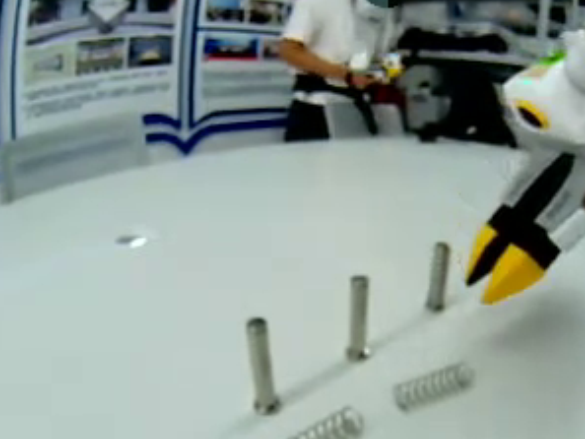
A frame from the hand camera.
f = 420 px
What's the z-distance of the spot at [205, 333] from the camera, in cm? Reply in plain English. The spot at [205, 333] has a depth from the camera of 31 cm.
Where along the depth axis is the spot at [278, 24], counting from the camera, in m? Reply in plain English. The range from the camera to the spot at [278, 24] is 2.51 m.
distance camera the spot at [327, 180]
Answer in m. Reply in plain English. The distance between the lens and the spot at [327, 180] is 0.83 m.
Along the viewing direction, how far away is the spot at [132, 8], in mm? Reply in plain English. From where the picture was taken, the spot at [132, 8] is about 1912 mm away.
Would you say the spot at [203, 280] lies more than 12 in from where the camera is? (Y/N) Y
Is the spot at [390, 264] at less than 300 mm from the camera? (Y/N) N
